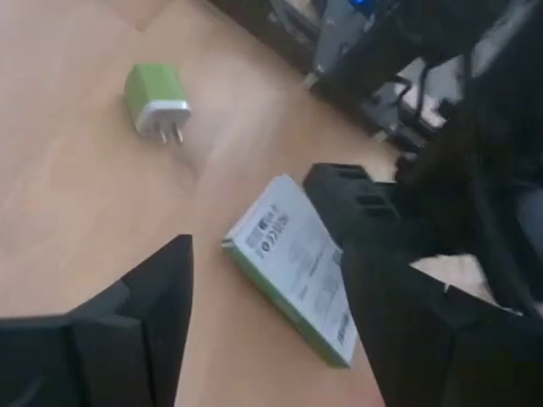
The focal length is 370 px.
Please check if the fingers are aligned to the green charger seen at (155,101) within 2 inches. nope
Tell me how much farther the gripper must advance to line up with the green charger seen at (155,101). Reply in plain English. Along the tool axis, the green charger seen at (155,101) sits beyond the tool tip by 14.1 centimeters.
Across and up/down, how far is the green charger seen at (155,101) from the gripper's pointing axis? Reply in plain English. Aligning the claw with the green charger seen at (155,101) in gripper coordinates takes 6.4 centimeters left and 3.5 centimeters up.
